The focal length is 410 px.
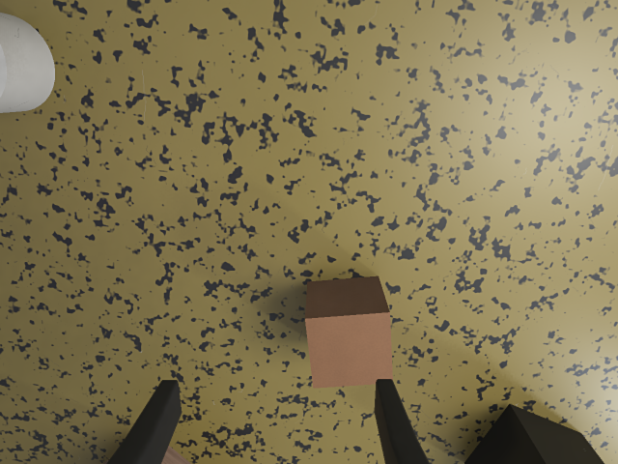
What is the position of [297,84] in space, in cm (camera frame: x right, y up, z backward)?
(-0.5, 6.6, -18.7)

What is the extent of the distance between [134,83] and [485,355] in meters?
0.227

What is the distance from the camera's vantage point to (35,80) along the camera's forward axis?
176mm

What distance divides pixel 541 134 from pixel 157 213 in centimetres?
18.7

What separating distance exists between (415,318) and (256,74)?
148 mm

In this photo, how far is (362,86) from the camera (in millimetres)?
187

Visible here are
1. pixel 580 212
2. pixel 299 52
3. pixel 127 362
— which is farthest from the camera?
pixel 127 362

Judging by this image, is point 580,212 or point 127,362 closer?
point 580,212

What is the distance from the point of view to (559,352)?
22.9 cm

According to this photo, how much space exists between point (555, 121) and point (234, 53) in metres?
0.149

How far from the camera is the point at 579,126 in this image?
0.190m

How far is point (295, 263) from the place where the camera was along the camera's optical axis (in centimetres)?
21.5

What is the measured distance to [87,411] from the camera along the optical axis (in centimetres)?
25.0

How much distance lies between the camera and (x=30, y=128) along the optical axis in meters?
0.196

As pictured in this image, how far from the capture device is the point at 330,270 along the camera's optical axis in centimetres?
21.6

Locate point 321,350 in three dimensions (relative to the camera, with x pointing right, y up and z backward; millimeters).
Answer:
(5, -54, -188)

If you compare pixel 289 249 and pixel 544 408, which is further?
pixel 544 408

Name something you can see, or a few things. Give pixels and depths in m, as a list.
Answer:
- block [348,332]: 0.185 m
